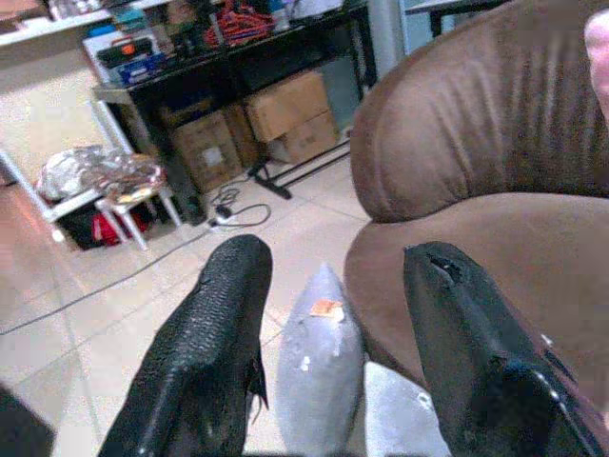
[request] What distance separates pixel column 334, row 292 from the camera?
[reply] 29.5 in.
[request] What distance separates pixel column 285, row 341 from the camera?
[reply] 30.5 in.
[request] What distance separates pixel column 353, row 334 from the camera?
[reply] 26.3 in.
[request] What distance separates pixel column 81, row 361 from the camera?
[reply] 52.9 in.
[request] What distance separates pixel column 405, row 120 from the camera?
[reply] 31.3 in.
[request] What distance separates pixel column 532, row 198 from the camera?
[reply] 31.7 in.
